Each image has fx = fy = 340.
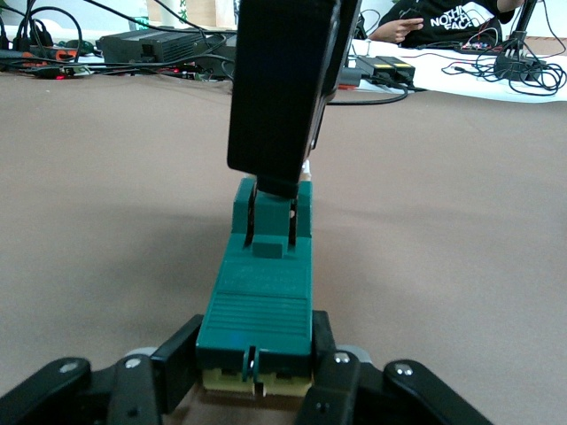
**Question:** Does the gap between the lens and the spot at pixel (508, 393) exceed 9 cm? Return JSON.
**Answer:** {"answer": true}

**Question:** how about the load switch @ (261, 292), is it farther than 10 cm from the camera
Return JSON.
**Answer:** {"answer": true}

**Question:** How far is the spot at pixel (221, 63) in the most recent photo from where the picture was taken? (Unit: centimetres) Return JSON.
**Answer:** {"answer_cm": 56.5}

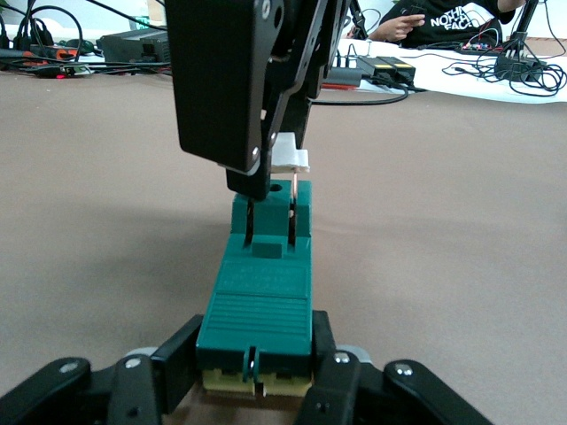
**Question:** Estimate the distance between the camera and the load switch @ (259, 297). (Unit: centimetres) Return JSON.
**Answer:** {"answer_cm": 14.1}

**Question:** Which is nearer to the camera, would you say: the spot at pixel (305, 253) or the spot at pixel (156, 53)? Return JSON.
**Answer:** {"answer": "spot at pixel (305, 253)"}

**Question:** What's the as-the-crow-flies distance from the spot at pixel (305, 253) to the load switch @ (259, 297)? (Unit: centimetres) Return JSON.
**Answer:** {"answer_cm": 3.5}

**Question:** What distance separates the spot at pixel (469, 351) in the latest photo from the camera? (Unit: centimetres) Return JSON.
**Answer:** {"answer_cm": 15.8}

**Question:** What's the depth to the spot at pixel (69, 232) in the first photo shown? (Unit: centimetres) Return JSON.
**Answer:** {"answer_cm": 22.2}

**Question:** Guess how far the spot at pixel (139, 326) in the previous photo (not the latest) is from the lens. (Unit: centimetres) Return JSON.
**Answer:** {"answer_cm": 16.3}

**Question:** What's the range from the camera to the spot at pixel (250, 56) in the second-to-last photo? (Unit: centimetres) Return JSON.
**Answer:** {"answer_cm": 12.7}

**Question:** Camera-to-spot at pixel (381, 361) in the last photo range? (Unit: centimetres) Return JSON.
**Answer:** {"answer_cm": 15.2}

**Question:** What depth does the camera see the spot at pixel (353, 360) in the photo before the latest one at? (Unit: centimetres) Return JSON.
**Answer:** {"answer_cm": 11.6}

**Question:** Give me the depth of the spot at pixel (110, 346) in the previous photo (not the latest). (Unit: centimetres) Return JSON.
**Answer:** {"answer_cm": 15.3}

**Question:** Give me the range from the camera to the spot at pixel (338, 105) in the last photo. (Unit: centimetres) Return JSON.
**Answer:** {"answer_cm": 48.6}

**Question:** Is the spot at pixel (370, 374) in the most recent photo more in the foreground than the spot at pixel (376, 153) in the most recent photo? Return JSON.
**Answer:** {"answer": true}

